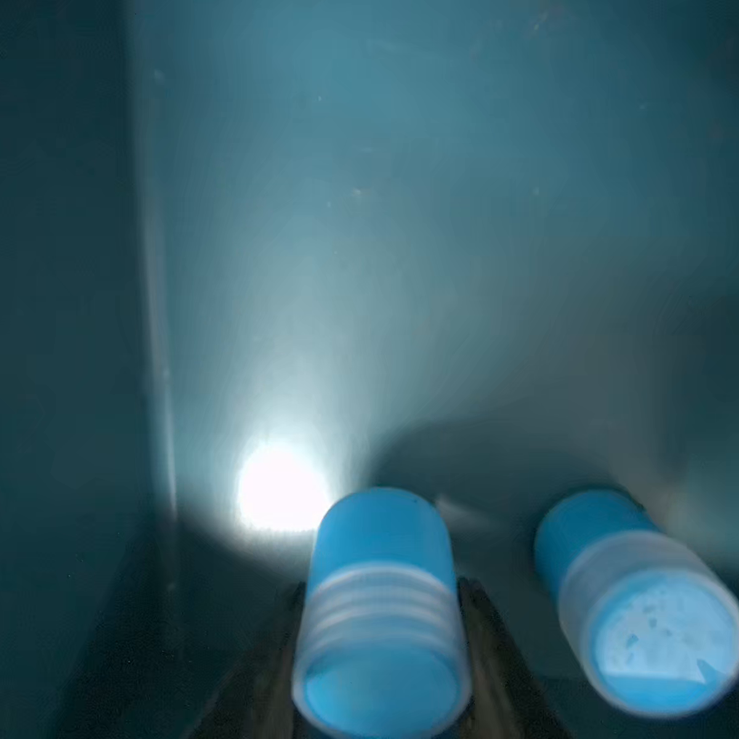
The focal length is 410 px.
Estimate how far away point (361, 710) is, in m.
0.073
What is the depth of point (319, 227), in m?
0.104
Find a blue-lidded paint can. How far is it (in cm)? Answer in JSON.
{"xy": [380, 666], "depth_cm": 7.1}
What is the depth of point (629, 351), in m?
0.106
